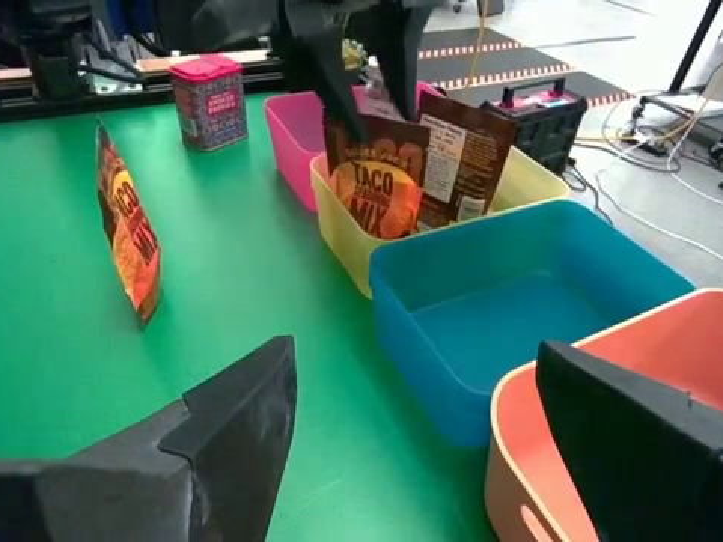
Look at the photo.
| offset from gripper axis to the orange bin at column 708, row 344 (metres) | 0.195 to the right, then 0.091 down |
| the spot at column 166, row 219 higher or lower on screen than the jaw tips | higher |
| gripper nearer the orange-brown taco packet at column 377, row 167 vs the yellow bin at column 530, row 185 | orange-brown taco packet |
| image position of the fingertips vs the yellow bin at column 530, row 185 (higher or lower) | lower |
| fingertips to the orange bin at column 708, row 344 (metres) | 0.274 |
